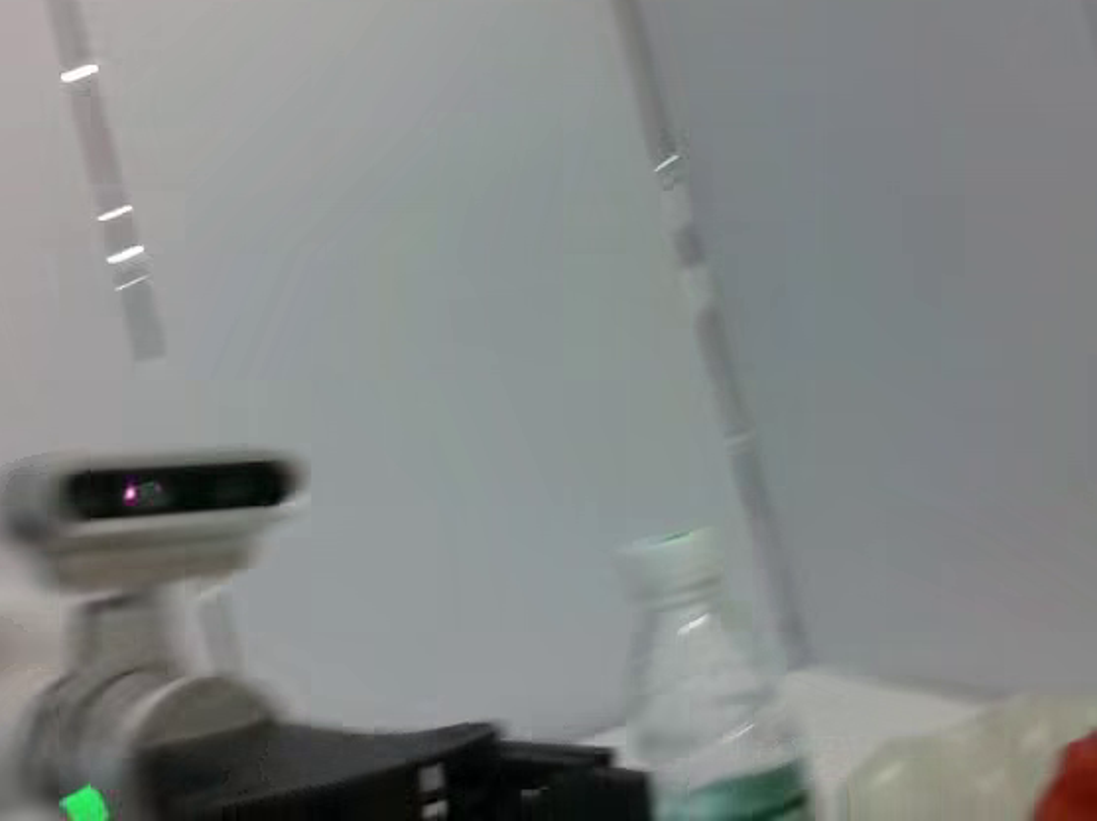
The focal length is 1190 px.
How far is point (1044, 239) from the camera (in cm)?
62.2
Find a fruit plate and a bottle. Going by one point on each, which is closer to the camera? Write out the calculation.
Fruit plate: pixel (985, 770), depth ≈ 51.6 cm
Bottle: pixel (713, 731), depth ≈ 41.7 cm
Comparison: 41.7 < 51.6
Closer: bottle
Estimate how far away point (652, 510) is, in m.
0.89
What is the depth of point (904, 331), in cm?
72.8
